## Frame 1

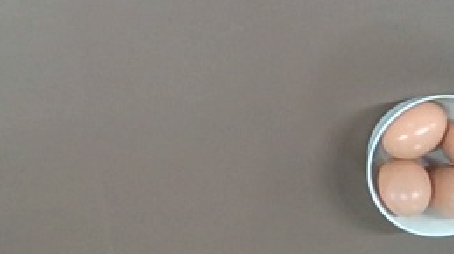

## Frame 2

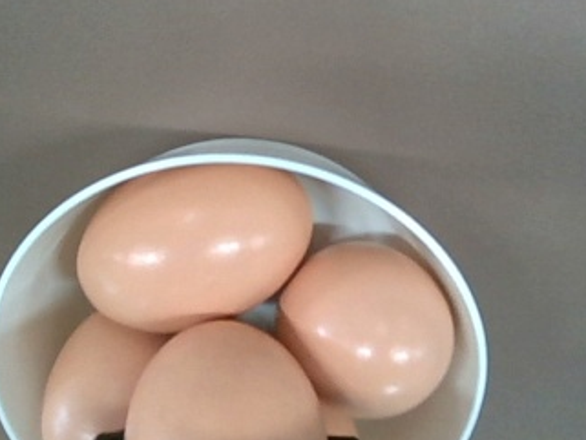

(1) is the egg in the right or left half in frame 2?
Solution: left
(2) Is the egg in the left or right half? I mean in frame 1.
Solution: right
